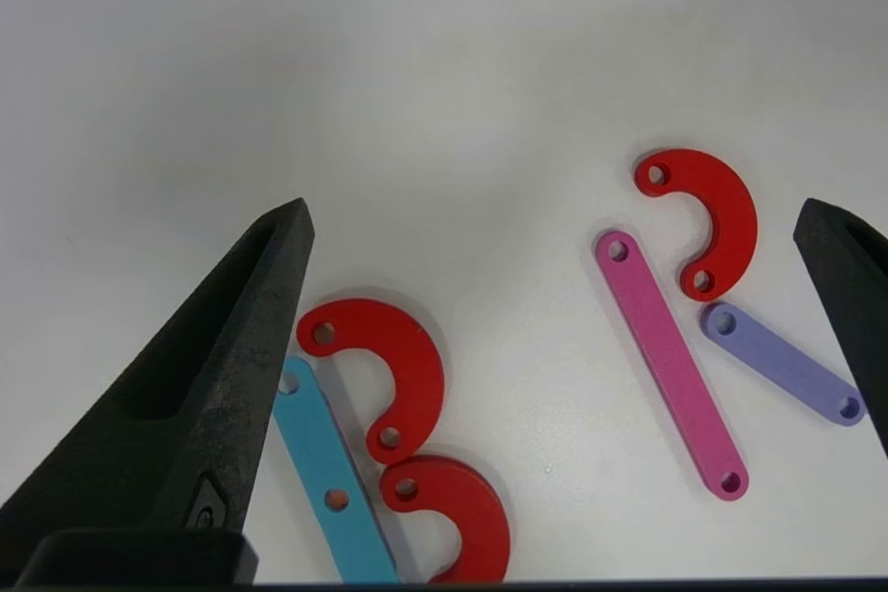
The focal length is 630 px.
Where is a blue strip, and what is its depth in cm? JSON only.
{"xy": [299, 409], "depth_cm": 24.6}
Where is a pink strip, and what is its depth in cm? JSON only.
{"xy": [617, 252], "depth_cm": 27.4}
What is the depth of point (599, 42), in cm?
27.6
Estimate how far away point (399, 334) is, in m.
0.256
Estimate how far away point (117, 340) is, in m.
0.249
